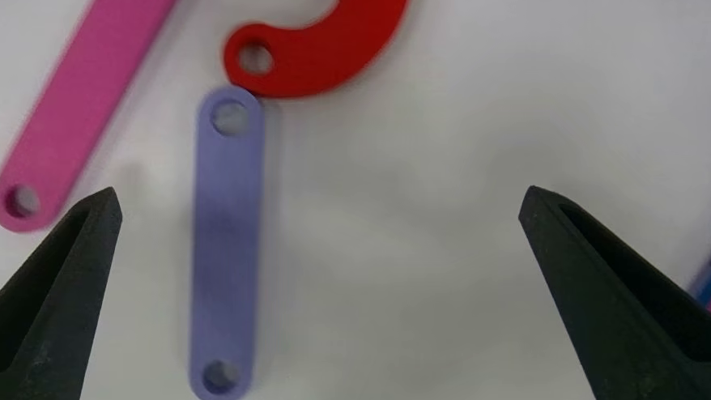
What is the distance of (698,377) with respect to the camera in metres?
0.077

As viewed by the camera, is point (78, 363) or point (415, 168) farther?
point (415, 168)

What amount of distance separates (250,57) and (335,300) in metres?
0.073

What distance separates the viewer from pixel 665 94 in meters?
0.170

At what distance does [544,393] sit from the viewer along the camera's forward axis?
0.163m

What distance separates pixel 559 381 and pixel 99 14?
0.169m

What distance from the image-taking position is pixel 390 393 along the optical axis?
15.4cm

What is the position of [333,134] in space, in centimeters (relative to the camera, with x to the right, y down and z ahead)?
(-0.7, -1.9, 15.1)

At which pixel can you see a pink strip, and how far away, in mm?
(95,77), 133 mm

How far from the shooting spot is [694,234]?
0.172 m

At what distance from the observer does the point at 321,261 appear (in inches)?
5.91

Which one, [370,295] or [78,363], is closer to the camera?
[78,363]

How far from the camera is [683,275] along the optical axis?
0.561 ft

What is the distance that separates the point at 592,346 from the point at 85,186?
12.7 cm

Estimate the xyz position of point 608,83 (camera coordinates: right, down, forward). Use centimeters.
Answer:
(7.4, -3.4, 16.6)

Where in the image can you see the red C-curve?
[332, 27]

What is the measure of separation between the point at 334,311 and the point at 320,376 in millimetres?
20

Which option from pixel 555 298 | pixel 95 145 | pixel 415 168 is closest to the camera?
pixel 555 298

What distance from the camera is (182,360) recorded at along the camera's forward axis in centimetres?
14.3
